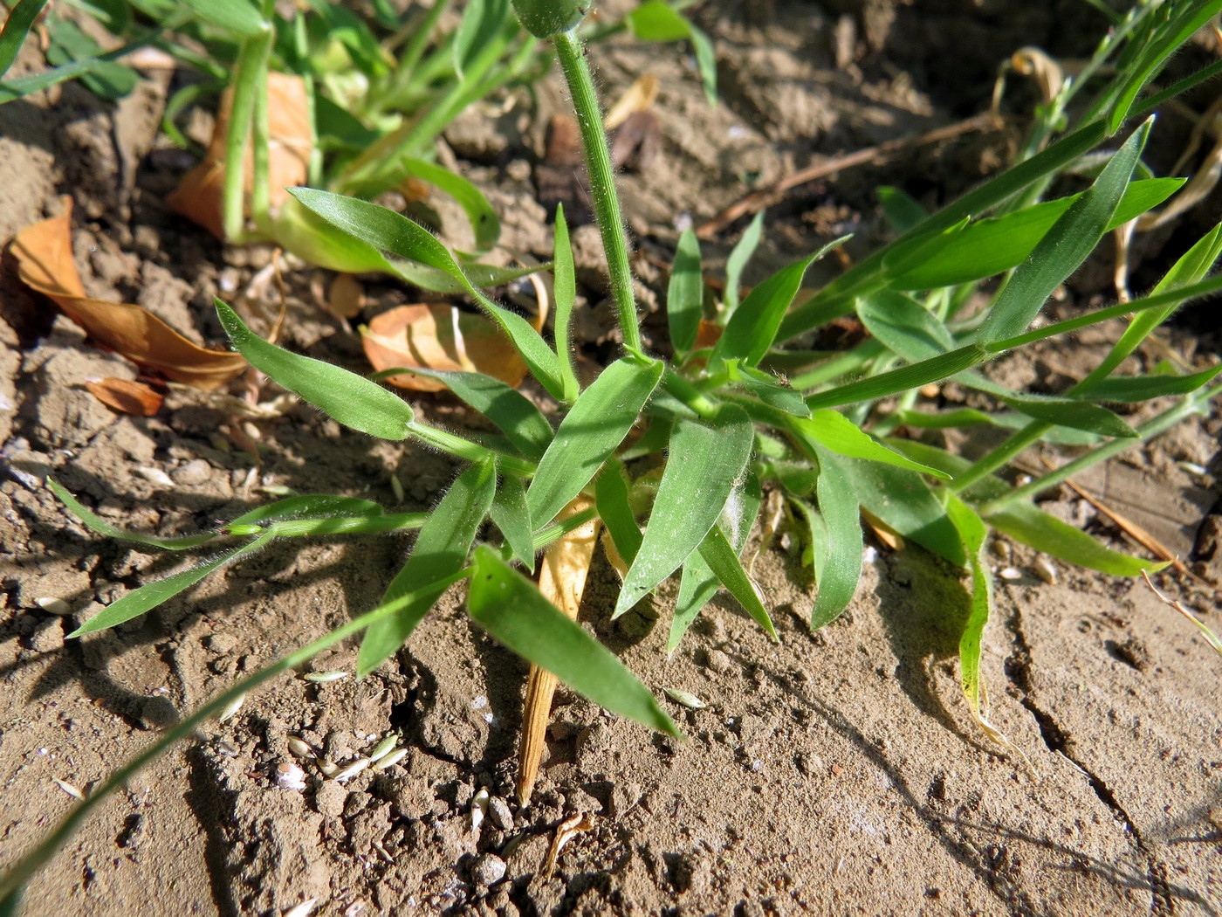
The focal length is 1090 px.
straight-line distance the green stem at <600, 181> to the small twig at <834, 167>: 9 centimeters.
depth reading for the small twig at <834, 167>: 19 centimeters.
the brown dried leaf fragment at <568, 601> length: 4 centimeters.
